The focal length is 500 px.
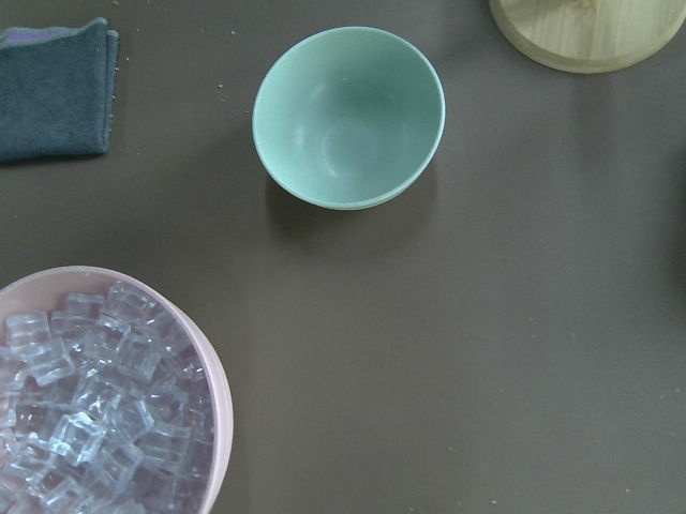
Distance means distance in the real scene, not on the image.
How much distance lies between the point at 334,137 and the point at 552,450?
10.87 inches

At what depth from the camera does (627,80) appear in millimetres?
374

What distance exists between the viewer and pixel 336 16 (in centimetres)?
42.5

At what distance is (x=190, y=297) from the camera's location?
397mm

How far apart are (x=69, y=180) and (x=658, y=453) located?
19.78 inches

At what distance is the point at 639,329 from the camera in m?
0.34

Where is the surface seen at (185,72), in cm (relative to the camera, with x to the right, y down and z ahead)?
(-14.0, -16.2, 43.8)

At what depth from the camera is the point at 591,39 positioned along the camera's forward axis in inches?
14.76

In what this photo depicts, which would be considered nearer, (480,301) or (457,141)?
(480,301)

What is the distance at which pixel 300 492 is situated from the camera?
354mm

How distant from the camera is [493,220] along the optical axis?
369 millimetres

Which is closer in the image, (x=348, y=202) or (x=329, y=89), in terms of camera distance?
(x=348, y=202)

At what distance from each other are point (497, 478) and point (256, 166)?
295 mm

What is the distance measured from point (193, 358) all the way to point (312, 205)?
149mm

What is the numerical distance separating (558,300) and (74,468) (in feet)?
1.14

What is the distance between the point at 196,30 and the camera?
0.45m

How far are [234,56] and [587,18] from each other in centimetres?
28.8

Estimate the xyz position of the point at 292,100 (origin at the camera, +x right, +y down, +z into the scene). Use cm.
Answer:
(-4.0, -11.9, 37.9)

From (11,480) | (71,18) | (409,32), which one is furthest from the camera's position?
(71,18)

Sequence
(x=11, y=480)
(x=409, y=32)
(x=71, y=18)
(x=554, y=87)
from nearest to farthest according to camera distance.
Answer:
(x=11, y=480) < (x=554, y=87) < (x=409, y=32) < (x=71, y=18)

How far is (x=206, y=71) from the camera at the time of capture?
435 mm

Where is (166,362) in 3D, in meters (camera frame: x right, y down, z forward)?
(-0.116, 0.070, 0.324)

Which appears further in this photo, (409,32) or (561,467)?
(409,32)
